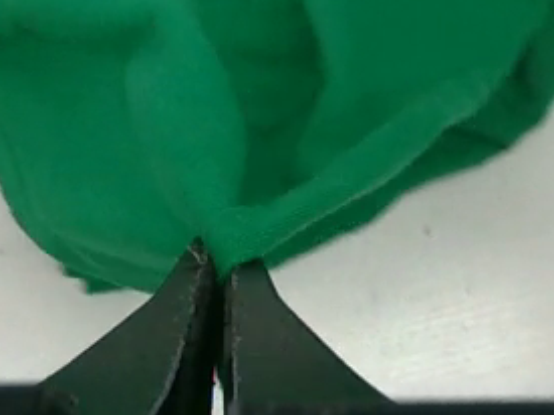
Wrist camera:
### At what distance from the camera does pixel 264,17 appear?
About 43.0 cm

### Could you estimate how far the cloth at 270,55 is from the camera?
About 43.1 cm

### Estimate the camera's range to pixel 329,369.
About 9.0 cm

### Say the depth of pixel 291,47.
About 43.0 cm

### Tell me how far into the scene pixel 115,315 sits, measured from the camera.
About 41.9 cm

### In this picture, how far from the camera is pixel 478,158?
About 44.5 cm

